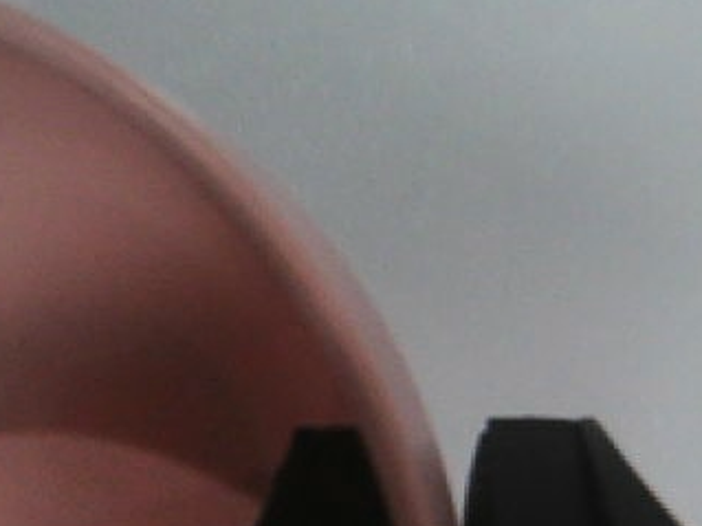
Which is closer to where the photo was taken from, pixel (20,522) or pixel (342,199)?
pixel (20,522)
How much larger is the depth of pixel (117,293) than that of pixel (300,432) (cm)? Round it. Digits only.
3
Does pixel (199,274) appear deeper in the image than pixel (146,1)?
No.
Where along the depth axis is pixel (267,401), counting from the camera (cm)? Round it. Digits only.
15
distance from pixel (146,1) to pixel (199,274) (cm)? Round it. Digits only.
16
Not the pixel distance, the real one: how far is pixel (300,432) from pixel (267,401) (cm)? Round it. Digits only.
4
